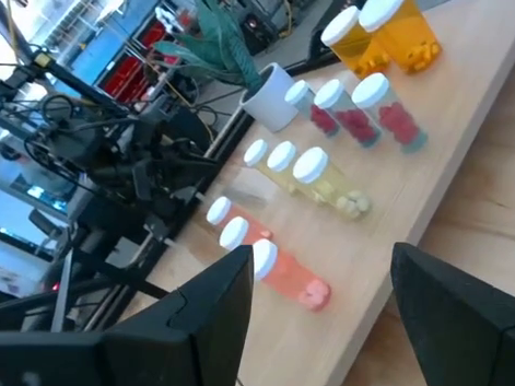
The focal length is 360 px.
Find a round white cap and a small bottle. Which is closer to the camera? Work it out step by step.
Round white cap: at (234, 233), depth ≈ 26.8 cm
Small bottle: at (282, 273), depth ≈ 23.0 cm
Depths: 23.0 < 26.8
Closer to the camera: small bottle
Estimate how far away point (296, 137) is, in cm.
53.3
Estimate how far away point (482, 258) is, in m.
0.235
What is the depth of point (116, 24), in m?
3.898
